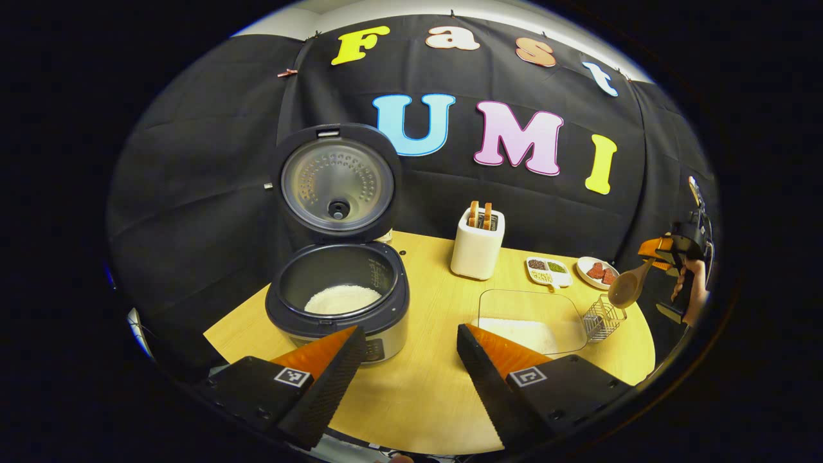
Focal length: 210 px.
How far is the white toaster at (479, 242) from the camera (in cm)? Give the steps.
True size: about 12.1 cm
Endpoints: (455, 237), (500, 247)
Apparent size = sqrt((500 - 455)^2 + (247 - 237)^2) = 46 px
Depth = focal length * true size / apparent size = 210 * 12.1 / 46 = 55.2 cm
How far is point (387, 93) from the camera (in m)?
0.655
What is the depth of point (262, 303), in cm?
39.8
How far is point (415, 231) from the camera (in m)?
0.871
